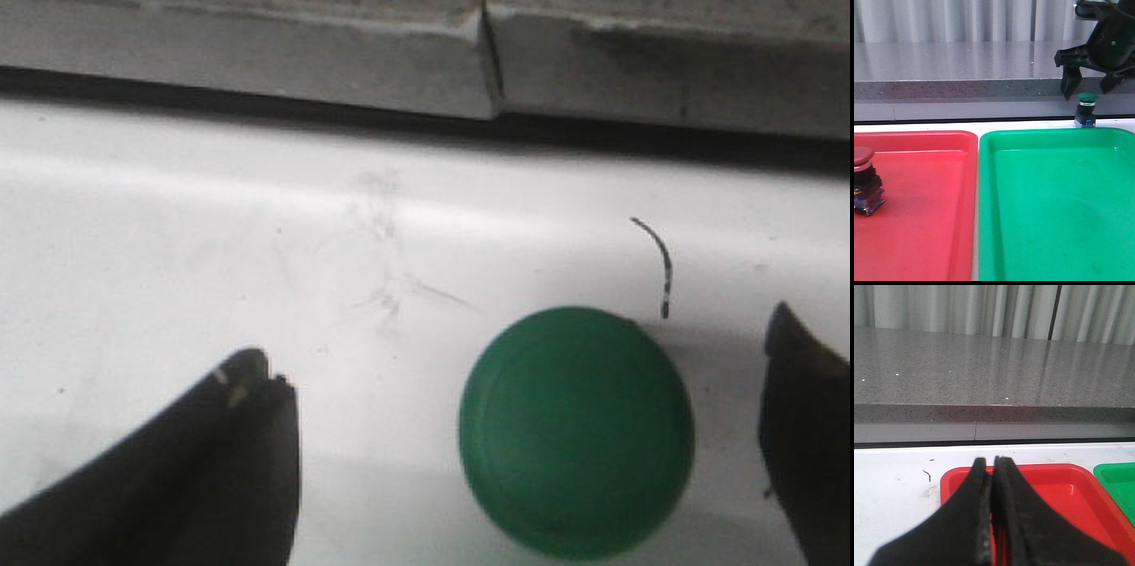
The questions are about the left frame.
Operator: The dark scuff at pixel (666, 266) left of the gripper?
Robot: no
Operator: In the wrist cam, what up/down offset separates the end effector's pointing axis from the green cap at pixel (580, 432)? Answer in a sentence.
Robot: Shift 1.3 centimeters down to line up.
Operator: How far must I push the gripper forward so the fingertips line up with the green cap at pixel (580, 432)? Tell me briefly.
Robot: 1.0 centimeters or so.
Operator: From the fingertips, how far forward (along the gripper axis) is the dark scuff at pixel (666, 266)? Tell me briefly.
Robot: 9.6 centimeters in the pointing direction.
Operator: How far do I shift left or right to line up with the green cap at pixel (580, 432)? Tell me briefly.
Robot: 0.9 centimeters to the right, approximately.
